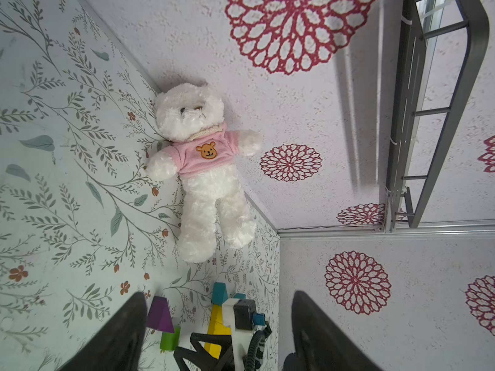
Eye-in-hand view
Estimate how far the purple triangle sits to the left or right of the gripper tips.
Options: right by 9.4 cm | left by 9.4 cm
left by 9.4 cm
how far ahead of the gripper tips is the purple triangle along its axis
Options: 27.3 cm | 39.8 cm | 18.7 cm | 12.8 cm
12.8 cm
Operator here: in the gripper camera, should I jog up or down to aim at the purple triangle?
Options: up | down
down
